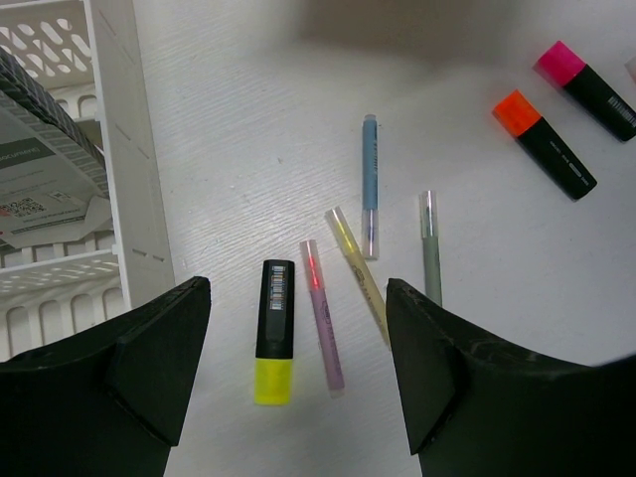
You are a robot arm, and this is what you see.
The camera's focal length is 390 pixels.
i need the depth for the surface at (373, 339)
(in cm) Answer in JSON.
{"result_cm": 30.3}
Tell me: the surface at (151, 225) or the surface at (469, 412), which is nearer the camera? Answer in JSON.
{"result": "surface at (469, 412)"}
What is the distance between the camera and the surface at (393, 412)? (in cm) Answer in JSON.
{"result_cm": 29.5}
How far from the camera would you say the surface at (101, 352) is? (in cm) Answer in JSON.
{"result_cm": 7.6}
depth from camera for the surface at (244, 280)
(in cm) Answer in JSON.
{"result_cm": 30.5}
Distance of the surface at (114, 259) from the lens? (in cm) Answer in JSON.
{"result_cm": 24.2}
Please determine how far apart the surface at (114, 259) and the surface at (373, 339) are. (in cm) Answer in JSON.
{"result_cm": 19.2}
